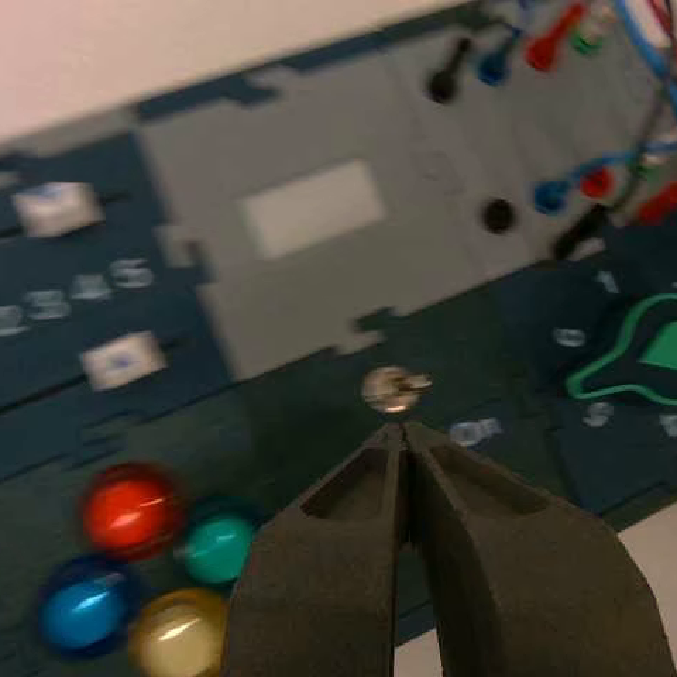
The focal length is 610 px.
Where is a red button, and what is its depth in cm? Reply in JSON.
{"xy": [130, 507], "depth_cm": 19.3}
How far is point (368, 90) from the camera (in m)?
0.231
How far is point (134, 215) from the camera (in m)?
0.212
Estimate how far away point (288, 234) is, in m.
0.221
